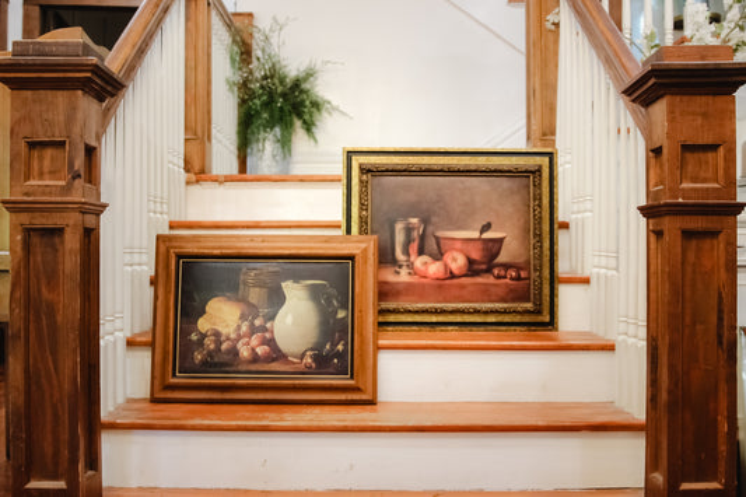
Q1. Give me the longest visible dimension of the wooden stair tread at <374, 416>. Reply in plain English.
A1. The length of the wooden stair tread at <374, 416> is about 1.47 metres.

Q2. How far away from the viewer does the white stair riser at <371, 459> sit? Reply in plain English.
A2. The white stair riser at <371, 459> has a depth from the camera of 1.98 metres.

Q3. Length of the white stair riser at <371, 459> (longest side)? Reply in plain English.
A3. The estimate for the length of the white stair riser at <371, 459> is 1.45 metres.

